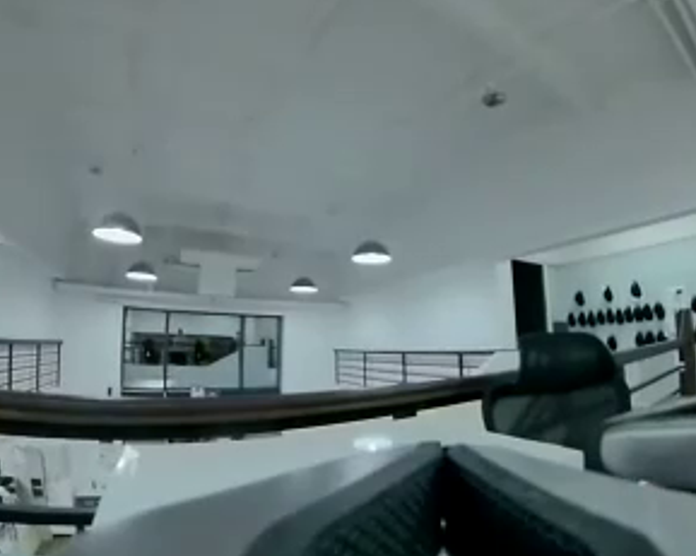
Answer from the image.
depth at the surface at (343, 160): 4.47 m
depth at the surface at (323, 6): 2.38 m
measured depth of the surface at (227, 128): 3.90 m
